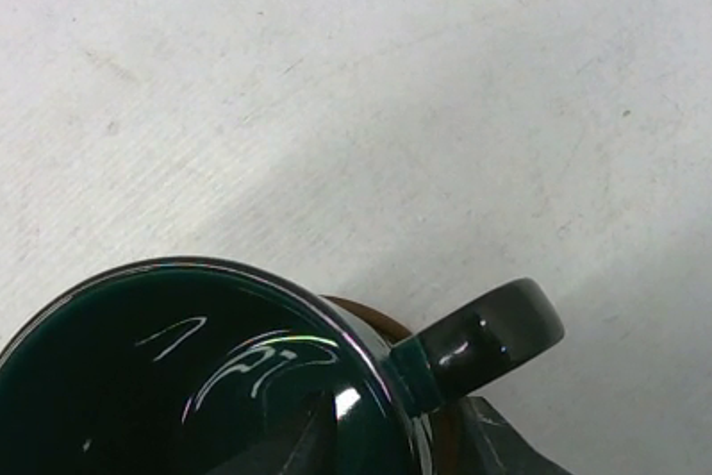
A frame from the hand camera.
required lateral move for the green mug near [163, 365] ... Left
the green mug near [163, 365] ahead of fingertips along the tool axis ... 2.3 centimetres
